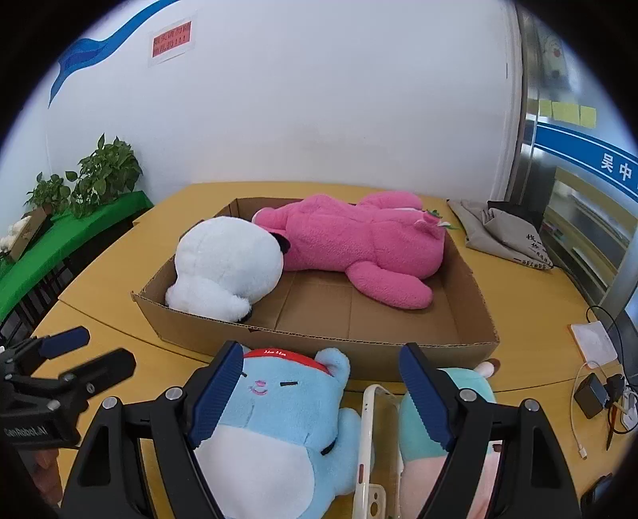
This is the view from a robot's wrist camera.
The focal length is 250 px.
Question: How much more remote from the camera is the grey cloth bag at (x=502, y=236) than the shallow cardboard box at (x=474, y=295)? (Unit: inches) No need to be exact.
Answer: 9in

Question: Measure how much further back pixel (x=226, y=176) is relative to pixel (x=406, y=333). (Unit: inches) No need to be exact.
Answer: 24in

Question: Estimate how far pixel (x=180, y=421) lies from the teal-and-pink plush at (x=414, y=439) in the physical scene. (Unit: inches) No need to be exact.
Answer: 7in

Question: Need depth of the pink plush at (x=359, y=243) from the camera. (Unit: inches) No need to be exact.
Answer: 15in

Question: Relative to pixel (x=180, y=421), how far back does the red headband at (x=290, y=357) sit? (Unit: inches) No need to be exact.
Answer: 6in

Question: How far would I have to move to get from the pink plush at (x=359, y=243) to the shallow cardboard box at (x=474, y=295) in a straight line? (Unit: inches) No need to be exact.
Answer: 7in

